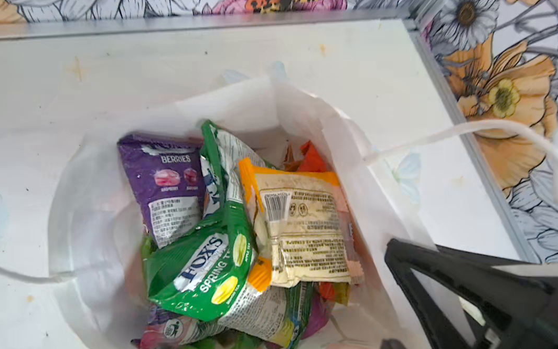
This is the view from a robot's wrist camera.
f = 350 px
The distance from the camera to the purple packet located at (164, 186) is 23 centimeters.
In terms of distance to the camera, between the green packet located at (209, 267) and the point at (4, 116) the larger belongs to the point at (4, 116).
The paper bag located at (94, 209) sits 23 centimeters from the camera.
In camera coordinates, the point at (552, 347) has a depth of 13 centimeters.
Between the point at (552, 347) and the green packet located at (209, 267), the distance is 16 centimeters.
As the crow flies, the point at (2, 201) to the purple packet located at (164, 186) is 27 centimeters.
